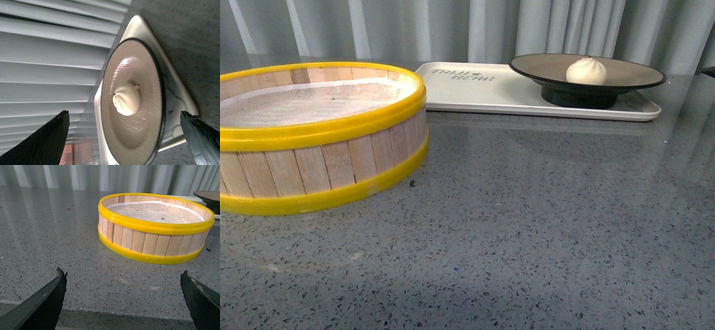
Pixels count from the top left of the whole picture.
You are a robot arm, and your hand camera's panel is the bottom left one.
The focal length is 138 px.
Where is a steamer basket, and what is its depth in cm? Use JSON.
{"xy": [154, 230], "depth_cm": 18.9}
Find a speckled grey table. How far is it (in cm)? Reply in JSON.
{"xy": [52, 227], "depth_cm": 32.3}
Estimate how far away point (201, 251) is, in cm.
25.8
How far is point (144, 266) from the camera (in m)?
0.21
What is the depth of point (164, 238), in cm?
19.4
